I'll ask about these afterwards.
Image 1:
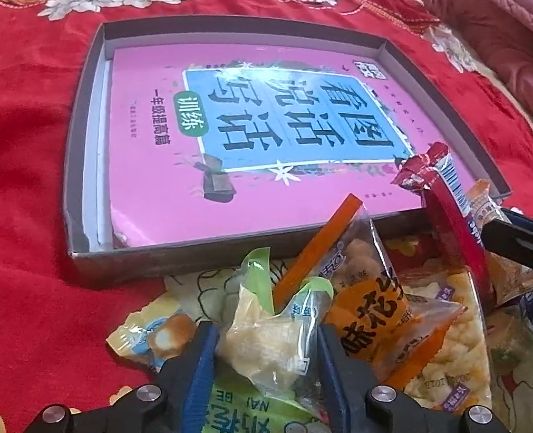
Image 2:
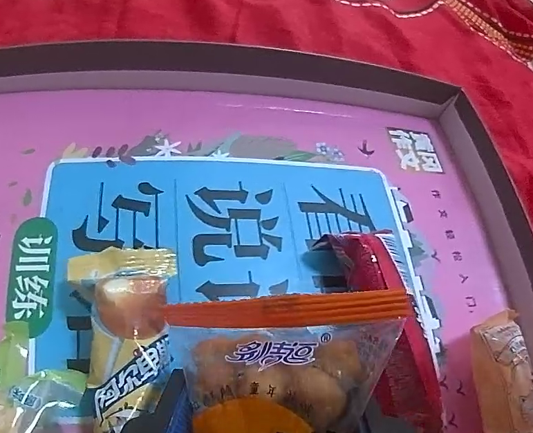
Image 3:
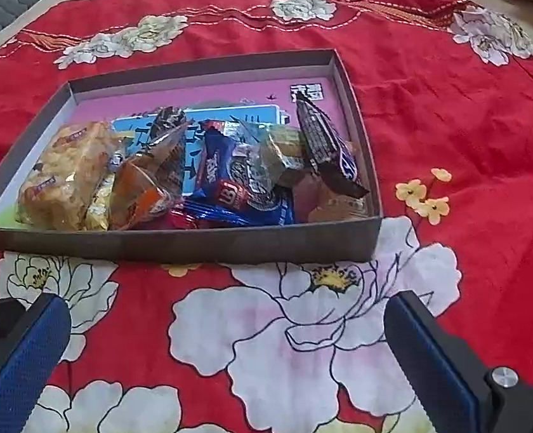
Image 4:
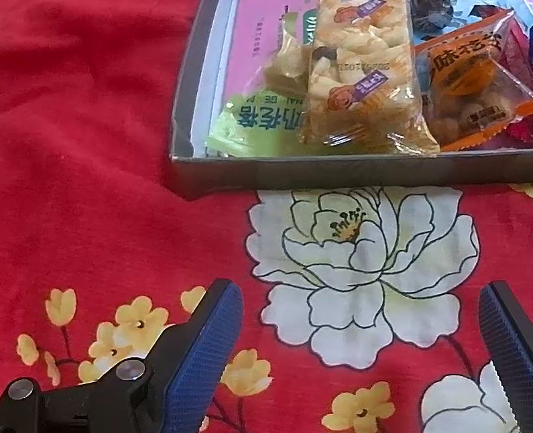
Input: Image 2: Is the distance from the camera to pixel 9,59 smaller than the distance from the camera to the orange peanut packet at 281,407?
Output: no
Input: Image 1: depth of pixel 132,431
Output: 5.8 centimeters
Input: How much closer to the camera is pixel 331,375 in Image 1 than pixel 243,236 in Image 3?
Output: 13.7 centimeters
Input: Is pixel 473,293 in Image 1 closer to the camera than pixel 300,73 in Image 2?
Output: yes
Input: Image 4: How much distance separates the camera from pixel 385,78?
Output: 16.4 centimeters
